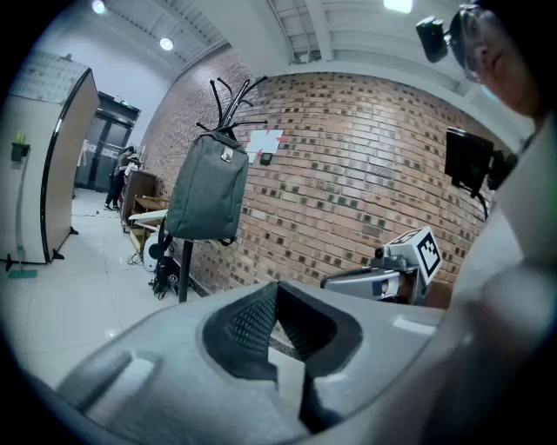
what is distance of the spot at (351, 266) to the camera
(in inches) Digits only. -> 28.2
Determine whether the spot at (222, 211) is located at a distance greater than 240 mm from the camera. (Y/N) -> Y
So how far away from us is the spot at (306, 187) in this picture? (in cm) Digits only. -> 83.0
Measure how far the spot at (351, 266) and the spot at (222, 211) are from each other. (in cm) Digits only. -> 76.3
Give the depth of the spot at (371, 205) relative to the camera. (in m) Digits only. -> 0.689
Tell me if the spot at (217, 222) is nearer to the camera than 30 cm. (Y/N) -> N
